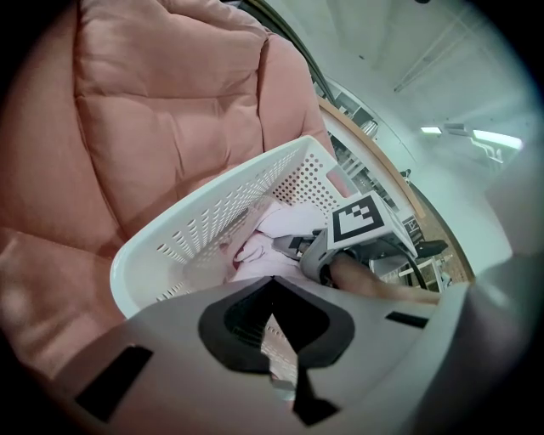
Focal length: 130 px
The spot at 227,101 vs the spot at 359,255, which is nearer the lens?
spot at 359,255
depth from camera for the spot at 297,252
Use cm. Just the number.
17.4
Along the viewing direction, how far away is the spot at 232,189, in cm? Just the number.
12.6
The spot at 215,133 or the spot at 306,257: which one is farther away from the camera?
spot at 215,133
How far does the camera sit from the spot at 331,172, in cm? Just the number.
26.0
The spot at 297,252 to the spot at 232,189, how far, in cm? Just the number.
11.9
Compute the norm of the vector from the spot at 306,257 to the spot at 359,255. Use cm. Just the number.
7.7
